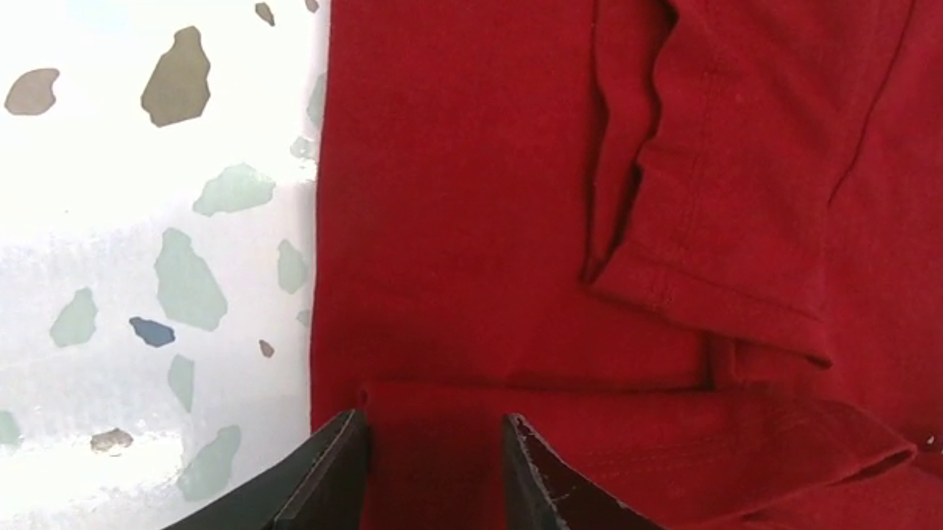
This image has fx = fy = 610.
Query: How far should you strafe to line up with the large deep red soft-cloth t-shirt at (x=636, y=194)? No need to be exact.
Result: 2 in right, approximately.
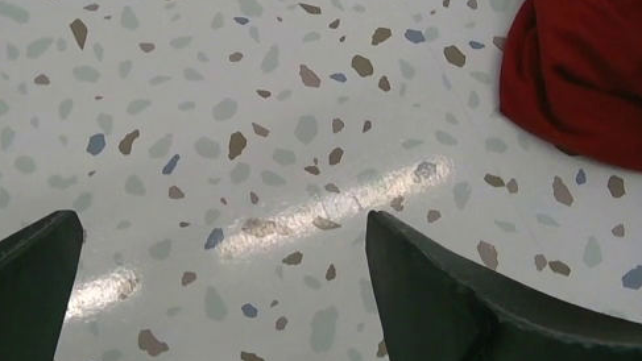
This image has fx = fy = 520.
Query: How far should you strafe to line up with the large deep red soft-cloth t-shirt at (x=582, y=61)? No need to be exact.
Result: 9 in right, approximately.
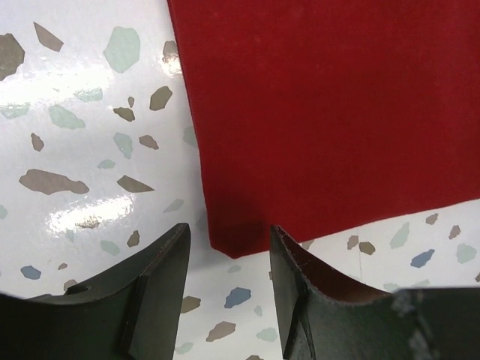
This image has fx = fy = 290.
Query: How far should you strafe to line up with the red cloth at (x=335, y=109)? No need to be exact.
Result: 2 in right, approximately.
